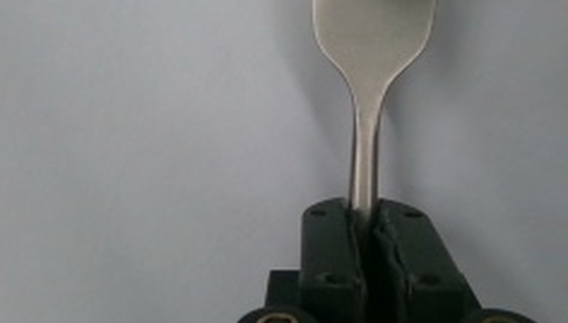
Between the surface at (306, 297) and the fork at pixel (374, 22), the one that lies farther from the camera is the fork at pixel (374, 22).
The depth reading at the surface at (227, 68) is 134 mm.
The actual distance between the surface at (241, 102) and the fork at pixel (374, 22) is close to 48 mm.
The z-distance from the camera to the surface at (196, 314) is 136 mm.
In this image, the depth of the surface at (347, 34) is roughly 96 mm.
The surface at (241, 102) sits 134 mm from the camera.
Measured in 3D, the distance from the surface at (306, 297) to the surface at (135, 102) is 82 mm.
